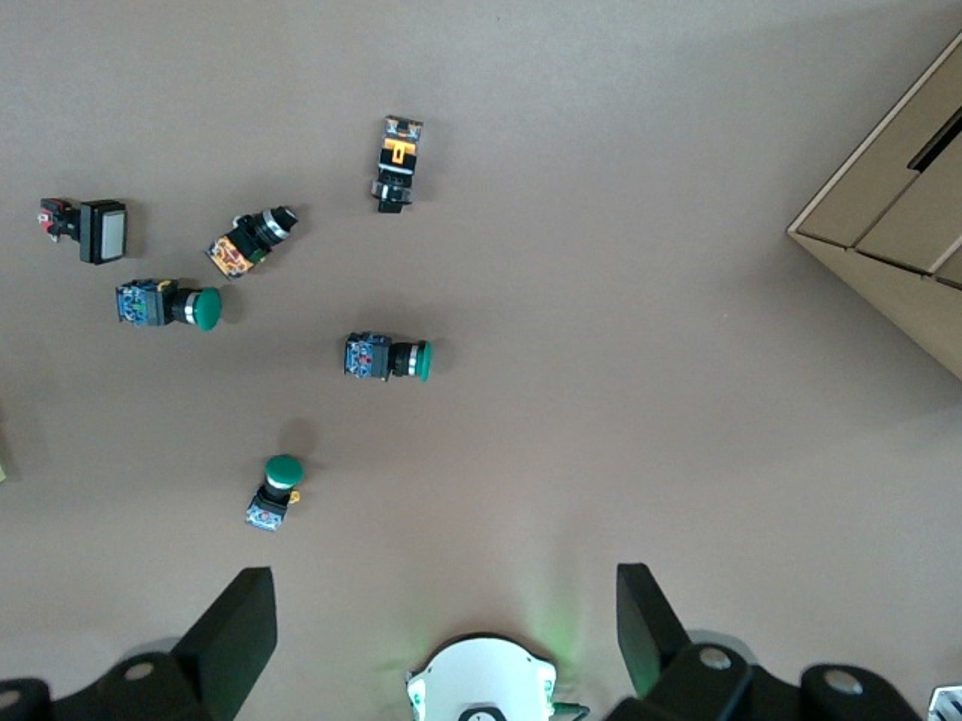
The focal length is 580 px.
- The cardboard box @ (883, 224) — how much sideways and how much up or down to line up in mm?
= right: 315, up: 132
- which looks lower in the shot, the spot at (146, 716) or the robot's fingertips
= the spot at (146, 716)
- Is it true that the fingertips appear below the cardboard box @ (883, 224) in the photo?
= yes
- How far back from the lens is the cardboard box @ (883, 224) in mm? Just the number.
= 436
